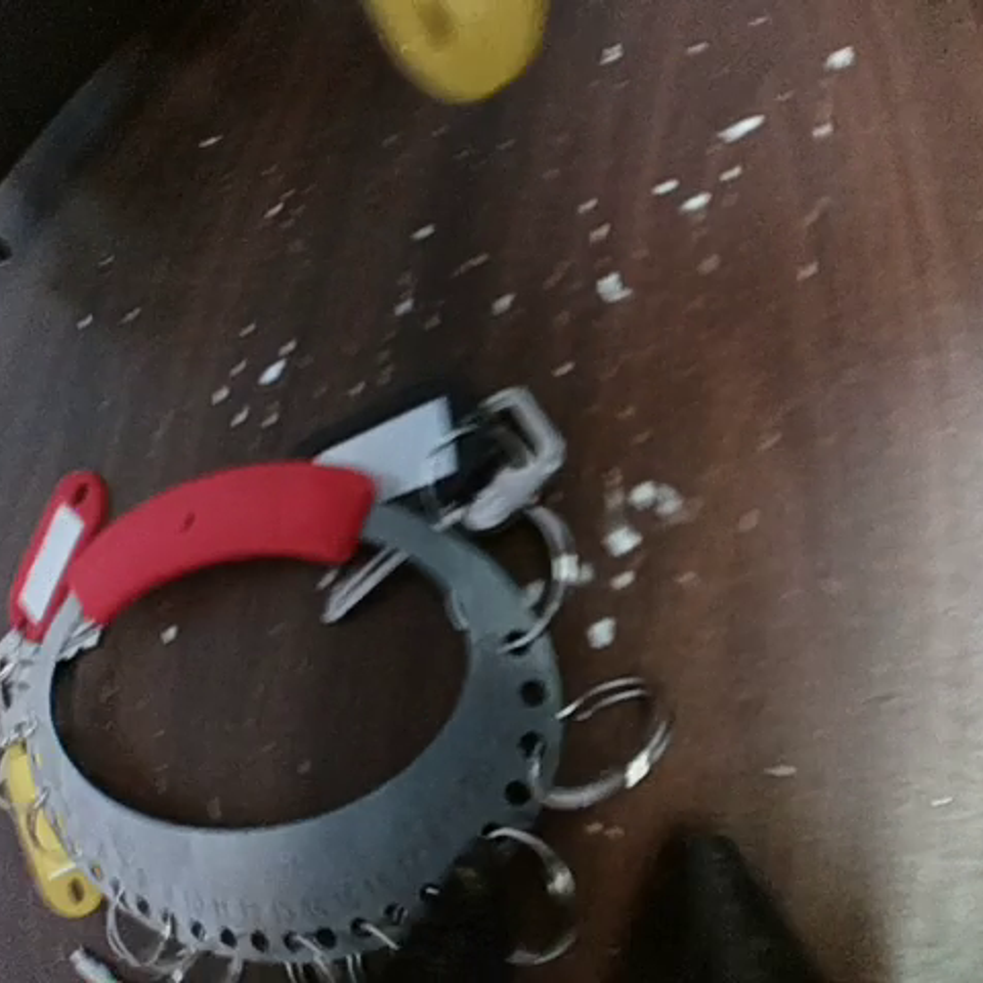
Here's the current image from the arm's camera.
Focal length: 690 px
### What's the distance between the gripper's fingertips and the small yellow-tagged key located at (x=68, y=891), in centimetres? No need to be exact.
14

